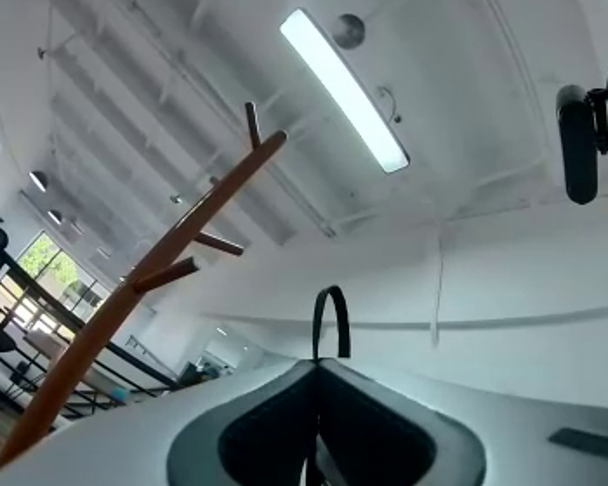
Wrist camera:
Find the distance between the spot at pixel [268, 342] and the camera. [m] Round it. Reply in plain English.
The estimated depth of the spot at pixel [268, 342] from the camera is 3.7 m.
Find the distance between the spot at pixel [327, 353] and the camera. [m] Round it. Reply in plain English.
The estimated depth of the spot at pixel [327, 353] from the camera is 2.1 m.
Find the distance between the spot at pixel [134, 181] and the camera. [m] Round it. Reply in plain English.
The estimated depth of the spot at pixel [134, 181] from the camera is 3.9 m.
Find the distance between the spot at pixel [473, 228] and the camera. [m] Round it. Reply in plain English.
The estimated depth of the spot at pixel [473, 228] from the camera is 1.9 m.
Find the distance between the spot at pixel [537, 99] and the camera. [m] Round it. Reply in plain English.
The estimated depth of the spot at pixel [537, 99] from the camera is 1.1 m.
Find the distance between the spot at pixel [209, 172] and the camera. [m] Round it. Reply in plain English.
The estimated depth of the spot at pixel [209, 172] from the camera is 3.3 m.
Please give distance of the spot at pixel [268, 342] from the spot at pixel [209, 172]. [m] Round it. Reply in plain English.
distance from the spot at pixel [268, 342] to the spot at pixel [209, 172] is roughly 2.6 m
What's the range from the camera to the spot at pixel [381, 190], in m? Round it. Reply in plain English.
The camera sees the spot at pixel [381, 190] at a depth of 2.4 m.
